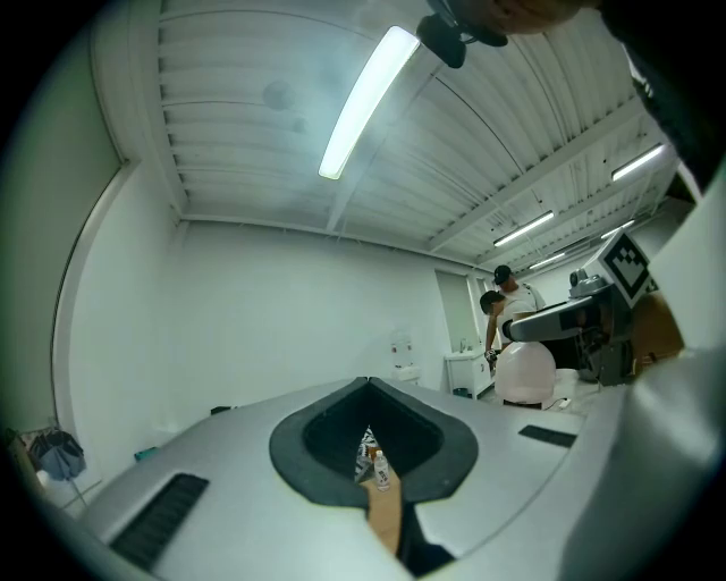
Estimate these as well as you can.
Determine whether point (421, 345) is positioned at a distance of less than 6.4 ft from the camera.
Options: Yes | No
No
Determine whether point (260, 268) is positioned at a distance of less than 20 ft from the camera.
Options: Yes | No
Yes
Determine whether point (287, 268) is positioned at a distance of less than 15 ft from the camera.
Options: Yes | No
Yes
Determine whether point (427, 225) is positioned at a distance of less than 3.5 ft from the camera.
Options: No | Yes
No
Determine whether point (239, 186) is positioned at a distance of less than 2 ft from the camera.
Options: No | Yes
No
